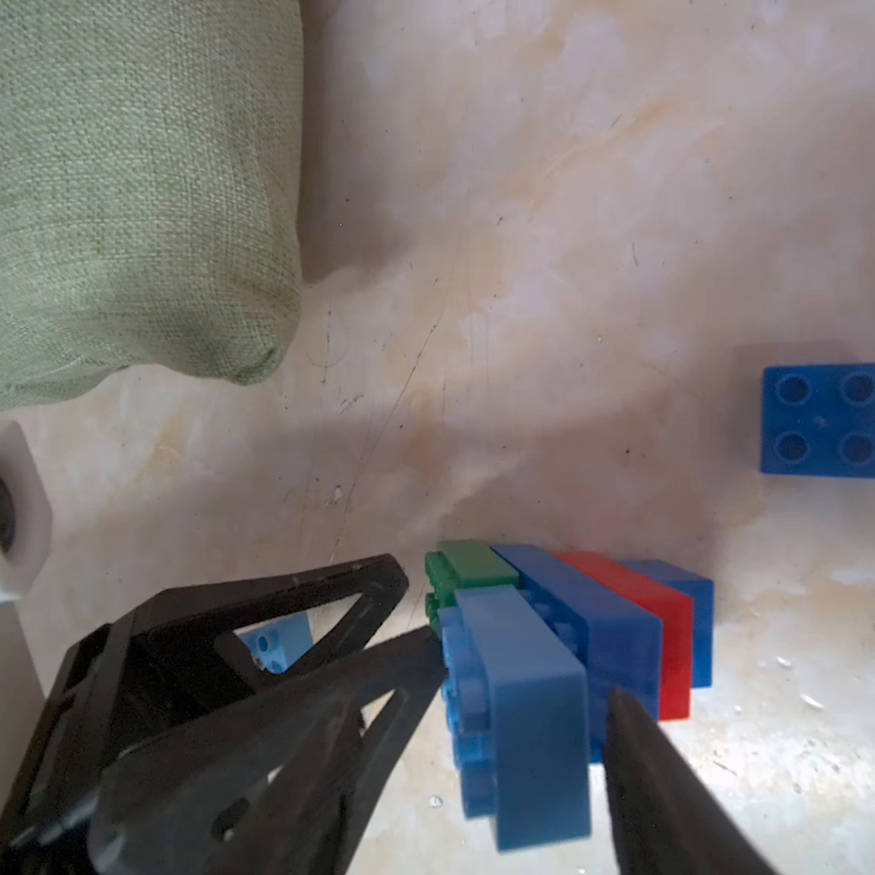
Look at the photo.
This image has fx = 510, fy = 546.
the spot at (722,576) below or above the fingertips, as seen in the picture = above
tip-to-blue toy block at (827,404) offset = 4.1 in to the right, then 1.2 in up, then 3.2 in forward
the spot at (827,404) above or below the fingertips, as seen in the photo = above
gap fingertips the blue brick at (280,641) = 7.5 in
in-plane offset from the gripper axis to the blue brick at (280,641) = 3.9 in to the left, then 4.2 in down
